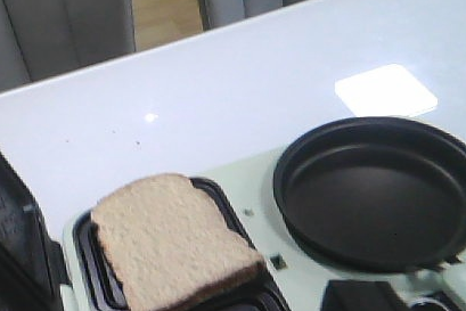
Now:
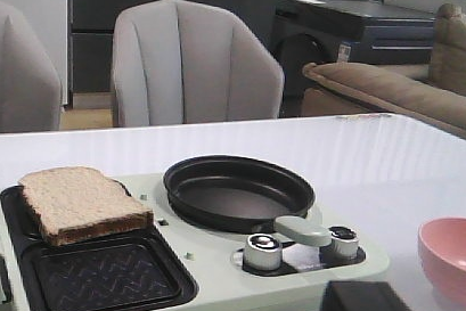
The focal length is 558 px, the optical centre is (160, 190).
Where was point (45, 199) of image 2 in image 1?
[125, 248]
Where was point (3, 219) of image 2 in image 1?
[82, 278]
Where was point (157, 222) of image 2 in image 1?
[272, 263]
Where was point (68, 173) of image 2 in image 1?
[150, 189]
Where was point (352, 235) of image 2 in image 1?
out of view
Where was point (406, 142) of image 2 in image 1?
out of view
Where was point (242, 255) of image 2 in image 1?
out of view
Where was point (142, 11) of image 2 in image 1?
out of view
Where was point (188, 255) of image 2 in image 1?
out of view
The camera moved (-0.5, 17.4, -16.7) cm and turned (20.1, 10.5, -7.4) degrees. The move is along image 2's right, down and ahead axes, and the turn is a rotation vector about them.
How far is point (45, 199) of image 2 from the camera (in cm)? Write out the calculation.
Same point in image 1: (125, 248)
Lens distortion: small
Corrected for the turn = (125, 248) rotated by (-20.1, -10.5, 7.4) degrees = (-13, 455)
Shift in y = 455 - 199 = 256 px
Pixels from centre = 455 - 190 = 265 px
Depth = (focal length * move down - pixels from centre * move ahead) / shift = (558 * 17.4 - 265 * (-16.7)) / 256 = (9709.2 - (-4425.5)) / 256 = 14134.7 / 256 = 55.2 cm
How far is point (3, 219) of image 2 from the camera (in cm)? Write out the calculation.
Same point in image 1: (82, 278)
Lens distortion: small
Corrected for the turn = (82, 278) rotated by (-20.1, -10.5, 7.4) degrees = (-72, 490)
Shift in y = 490 - 219 = 271 px
Pixels from centre = 490 - 190 = 300 px
Depth = (focal length * move down - pixels from centre * move ahead) / shift = (558 * 17.4 - 300 * (-16.7)) / 271 = (9709.2 - (-5010)) / 271 = 14719.2 / 271 = 54.3 cm
